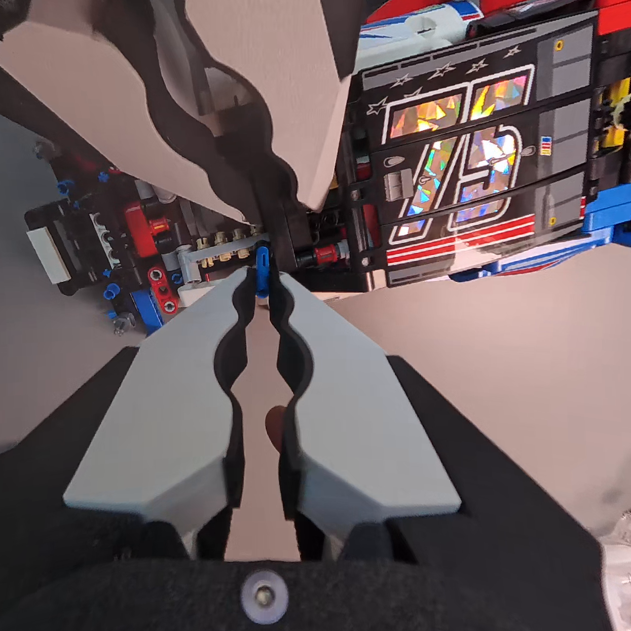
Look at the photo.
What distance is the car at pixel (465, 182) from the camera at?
The depth is 14.5 centimetres.
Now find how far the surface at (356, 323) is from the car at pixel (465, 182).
Somewhere around 10.8 centimetres.
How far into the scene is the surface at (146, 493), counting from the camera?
6.2 centimetres.
